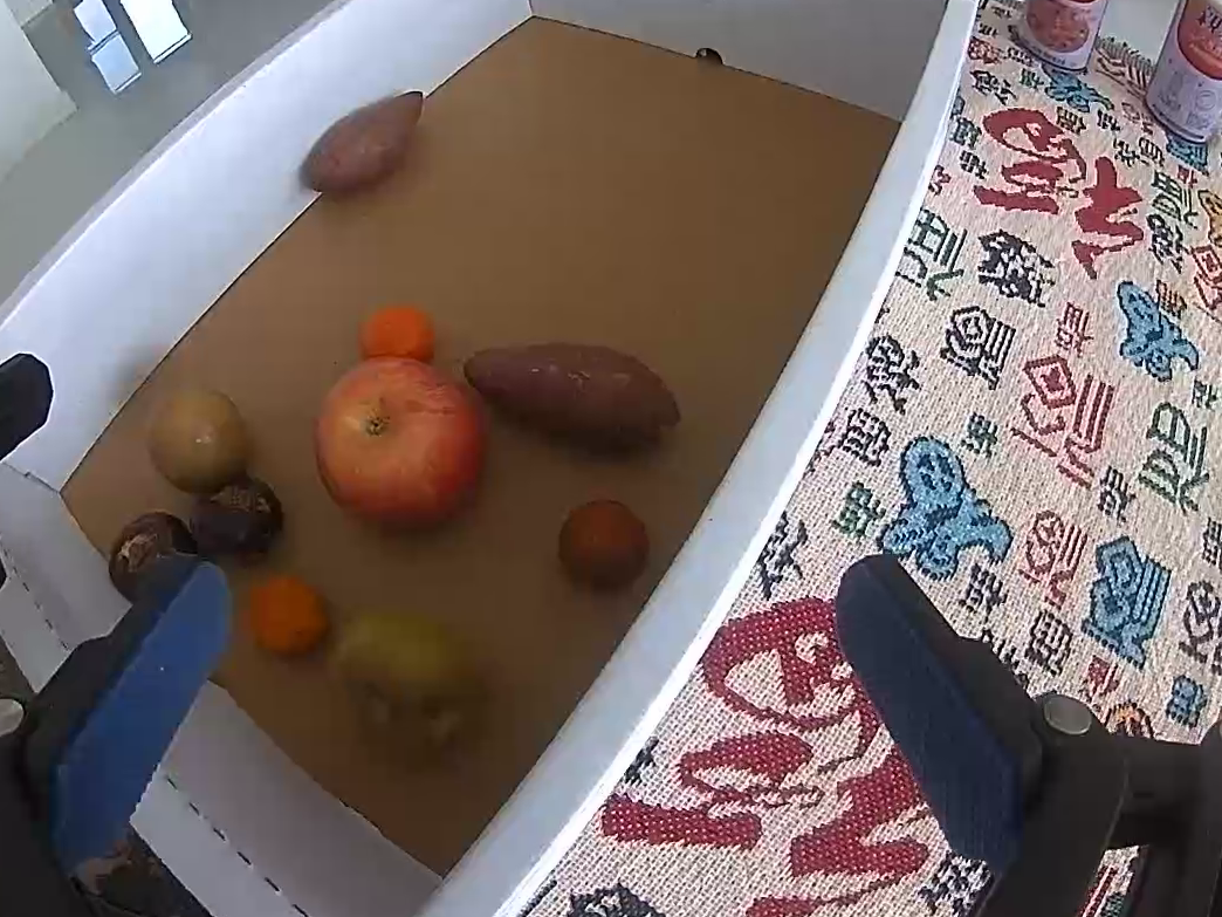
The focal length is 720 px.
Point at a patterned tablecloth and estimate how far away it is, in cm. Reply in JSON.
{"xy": [1103, 426], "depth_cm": 25.2}
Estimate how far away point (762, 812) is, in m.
0.203
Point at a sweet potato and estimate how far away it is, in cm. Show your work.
Position in the image: (571, 391)
Edges: (463, 364), (680, 420)
Size in pixels = √((680 - 463)² + (420 - 364)²) = 224 px
Actual size ≈ 8.9 cm
Depth = focal length · actual size / size in pixels = 720 · 8.9 / 224 = 28.6 cm
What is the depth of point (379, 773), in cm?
22.9
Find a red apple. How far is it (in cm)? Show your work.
Position in the image: (399, 439)
Edges: (317, 416), (481, 468)
Size in pixels = √((481 - 317)² + (468 - 416)²) = 172 px
Actual size ≈ 6.3 cm
Depth = focal length · actual size / size in pixels = 720 · 6.3 / 172 = 26.4 cm
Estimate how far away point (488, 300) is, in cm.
34.3
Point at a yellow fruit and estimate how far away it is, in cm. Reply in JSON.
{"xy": [406, 671], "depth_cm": 21.3}
